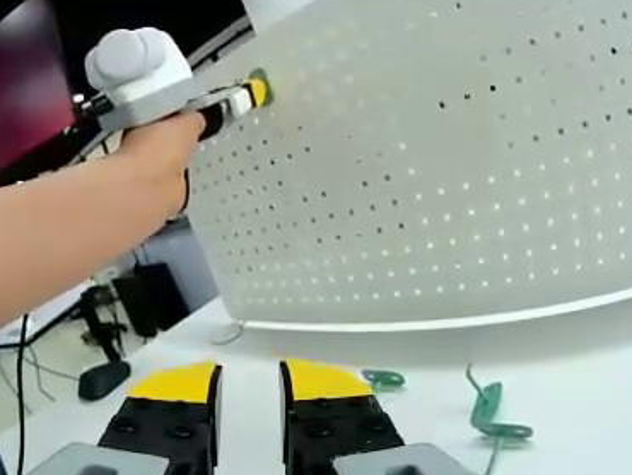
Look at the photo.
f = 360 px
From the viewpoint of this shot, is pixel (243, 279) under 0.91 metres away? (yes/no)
Yes.
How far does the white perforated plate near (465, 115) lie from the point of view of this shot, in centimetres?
Depth: 29.3 centimetres.
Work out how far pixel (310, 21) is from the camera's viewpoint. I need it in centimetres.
Its depth is about 31.8 centimetres.
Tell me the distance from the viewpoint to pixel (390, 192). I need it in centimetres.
35.9 centimetres.
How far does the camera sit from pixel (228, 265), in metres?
Maybe 0.528 metres.
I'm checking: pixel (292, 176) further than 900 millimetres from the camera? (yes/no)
No.
